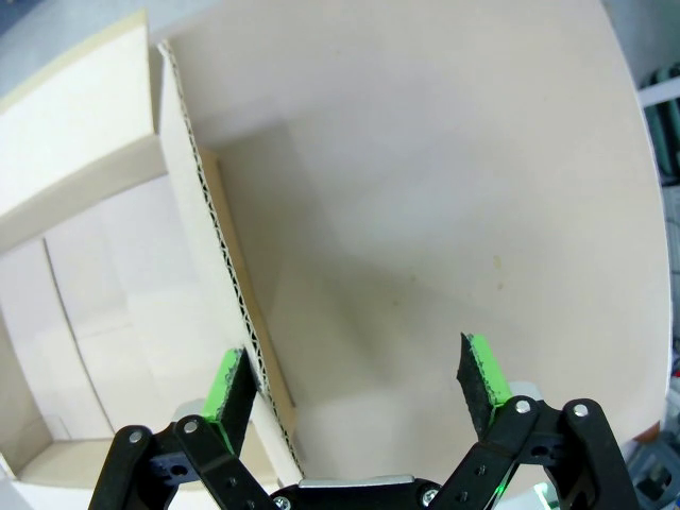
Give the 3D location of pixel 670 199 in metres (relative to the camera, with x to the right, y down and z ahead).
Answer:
(1.100, -0.217, 0.929)

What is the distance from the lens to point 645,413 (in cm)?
34.9

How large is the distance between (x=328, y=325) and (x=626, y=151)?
350 millimetres

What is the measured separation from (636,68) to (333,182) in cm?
144.7

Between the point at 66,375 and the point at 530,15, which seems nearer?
the point at 530,15

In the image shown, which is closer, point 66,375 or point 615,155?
point 615,155

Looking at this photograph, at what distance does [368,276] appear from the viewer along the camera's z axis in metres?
0.333

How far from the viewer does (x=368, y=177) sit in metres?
0.321

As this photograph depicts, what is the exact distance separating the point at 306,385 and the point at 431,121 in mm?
263

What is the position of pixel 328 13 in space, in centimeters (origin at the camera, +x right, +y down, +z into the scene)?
(-1.0, -22.8, 30.0)

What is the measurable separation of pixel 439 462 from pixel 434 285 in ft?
0.630

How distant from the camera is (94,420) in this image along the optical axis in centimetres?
35.8

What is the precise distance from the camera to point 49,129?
0.221m

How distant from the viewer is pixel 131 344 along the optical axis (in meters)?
0.342

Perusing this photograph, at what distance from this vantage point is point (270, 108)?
0.315 m

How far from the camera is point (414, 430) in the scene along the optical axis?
354mm

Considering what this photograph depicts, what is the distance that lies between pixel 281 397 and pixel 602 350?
1.097 ft

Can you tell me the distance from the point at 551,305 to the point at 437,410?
151 mm

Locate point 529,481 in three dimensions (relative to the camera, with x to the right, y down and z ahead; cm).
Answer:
(22.2, 25.4, 36.3)

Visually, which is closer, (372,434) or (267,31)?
(267,31)

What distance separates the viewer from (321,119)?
12.39 inches
